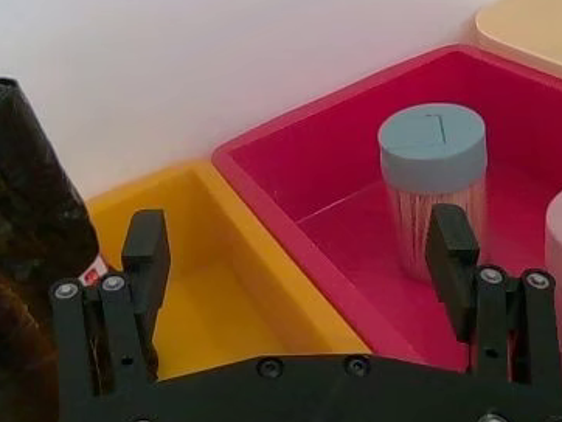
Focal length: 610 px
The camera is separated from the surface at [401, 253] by 14 inches.
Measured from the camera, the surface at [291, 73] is 15 inches away.
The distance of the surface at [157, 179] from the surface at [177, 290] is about 3 inches.
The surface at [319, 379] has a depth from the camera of 5 inches.
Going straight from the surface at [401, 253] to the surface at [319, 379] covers 10 inches.
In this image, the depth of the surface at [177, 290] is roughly 15 inches.
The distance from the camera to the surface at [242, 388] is 5 inches.
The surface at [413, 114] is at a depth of 14 inches.
